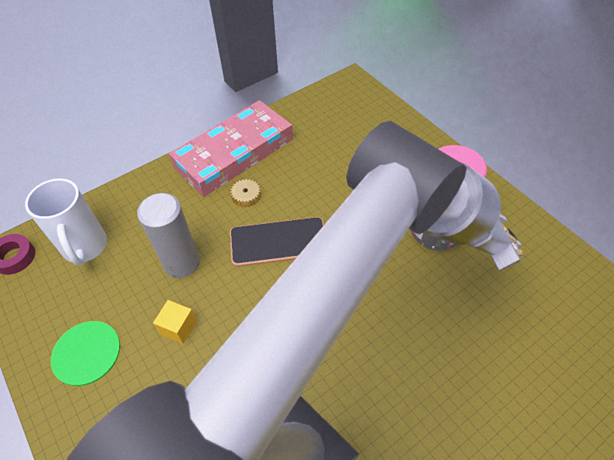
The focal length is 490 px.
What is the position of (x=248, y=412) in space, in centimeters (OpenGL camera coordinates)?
(-2.7, -8.4, -22.5)

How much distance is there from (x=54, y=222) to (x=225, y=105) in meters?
1.502

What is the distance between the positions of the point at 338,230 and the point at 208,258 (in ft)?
1.460

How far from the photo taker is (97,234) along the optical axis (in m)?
0.710

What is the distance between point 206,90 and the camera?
6.919 ft

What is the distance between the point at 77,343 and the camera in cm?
64.3

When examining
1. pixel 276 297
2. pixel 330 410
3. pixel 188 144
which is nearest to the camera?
pixel 276 297

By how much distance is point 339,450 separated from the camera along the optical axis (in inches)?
15.42

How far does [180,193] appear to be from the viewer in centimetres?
79.4

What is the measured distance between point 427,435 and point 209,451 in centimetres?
43.7

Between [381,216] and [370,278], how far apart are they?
0.045 meters

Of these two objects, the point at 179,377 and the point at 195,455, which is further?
the point at 179,377

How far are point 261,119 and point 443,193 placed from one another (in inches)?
20.81

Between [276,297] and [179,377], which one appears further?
[179,377]

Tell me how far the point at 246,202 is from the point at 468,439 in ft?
1.475

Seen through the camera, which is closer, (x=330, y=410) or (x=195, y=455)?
(x=195, y=455)

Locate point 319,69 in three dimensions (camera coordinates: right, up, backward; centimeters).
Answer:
(5.6, 71.7, -218.2)

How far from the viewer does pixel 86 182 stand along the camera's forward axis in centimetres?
181.8

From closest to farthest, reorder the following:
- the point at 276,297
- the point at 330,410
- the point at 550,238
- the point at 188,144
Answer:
the point at 276,297
the point at 330,410
the point at 550,238
the point at 188,144

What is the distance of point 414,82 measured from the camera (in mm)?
2119

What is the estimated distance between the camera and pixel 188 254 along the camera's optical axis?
2.189 ft

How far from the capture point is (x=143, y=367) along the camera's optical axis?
628mm

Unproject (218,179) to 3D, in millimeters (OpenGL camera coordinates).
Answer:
(-142, 82, -784)
